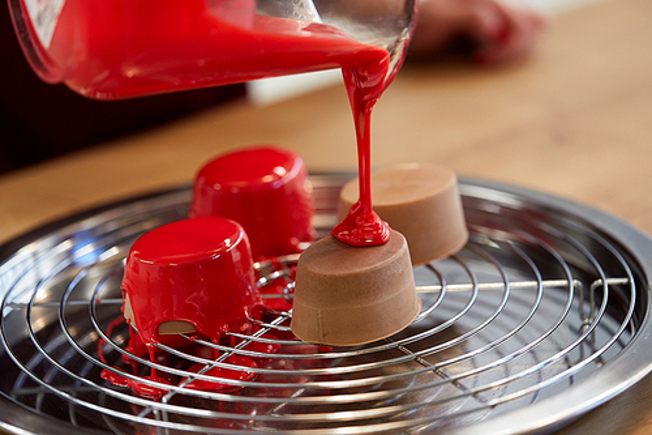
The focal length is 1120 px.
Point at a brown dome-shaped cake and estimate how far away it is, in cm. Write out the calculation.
Position in the image: (416, 208)
Opposite edges: (355, 179), (467, 238)
Size in the image = sqrt((467 - 355)^2 + (238 - 179)^2) = 127 px
Real size: about 7.3 cm
Distance from the camera = focal length * real size / size in the image = 1120 * 7.3 / 127 = 64.4 cm
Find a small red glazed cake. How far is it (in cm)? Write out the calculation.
Position in the image: (189, 280)
Opposite edges: (124, 303), (251, 259)
Size in the image = sqrt((251 - 124)^2 + (303 - 259)^2) = 134 px
Real size: about 7.1 cm
Distance from the camera = focal length * real size / size in the image = 1120 * 7.1 / 134 = 59.3 cm
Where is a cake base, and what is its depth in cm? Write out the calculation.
Position in the image: (354, 291)
Opposite edges: (292, 310), (412, 276)
Size in the image = sqrt((412 - 292)^2 + (310 - 276)^2) = 125 px
Real size: about 6.3 cm
Distance from the camera = focal length * real size / size in the image = 1120 * 6.3 / 125 = 56.4 cm
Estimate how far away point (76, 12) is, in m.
0.522
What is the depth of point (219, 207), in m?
0.675
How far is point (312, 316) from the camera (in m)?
0.568
